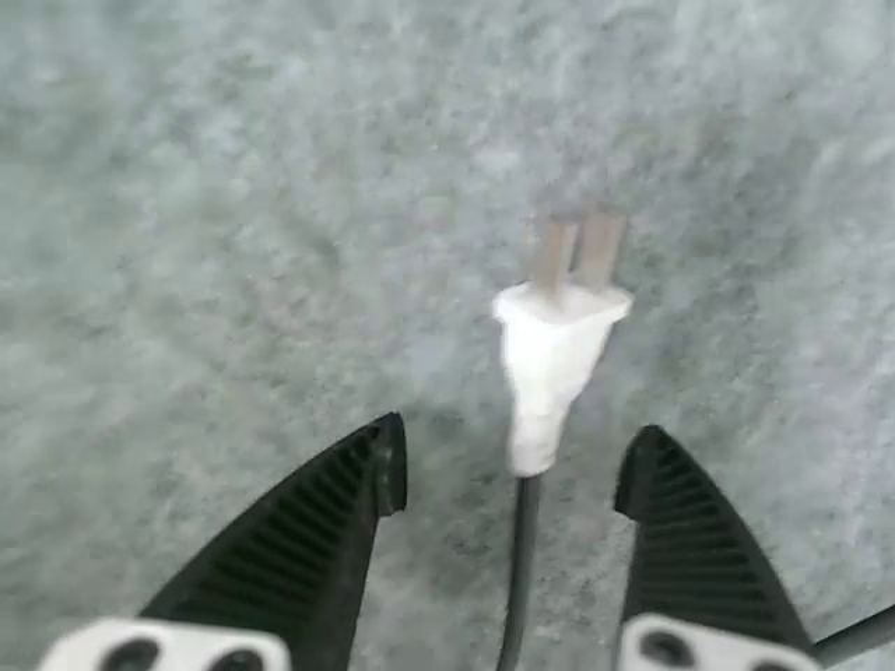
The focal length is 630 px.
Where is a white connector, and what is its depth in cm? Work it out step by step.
Pixel: (557, 318)
Endpoints: (493, 308), (597, 360)
Size in the image = sqrt((597 - 493)**2 + (360 - 308)**2) = 116 px
Actual size ~ 2.2 cm
Depth = focal length * actual size / size in the image = 630 * 2.2 / 116 = 11.9 cm
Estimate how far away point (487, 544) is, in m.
0.147
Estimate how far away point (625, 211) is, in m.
0.118
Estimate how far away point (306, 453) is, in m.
0.130
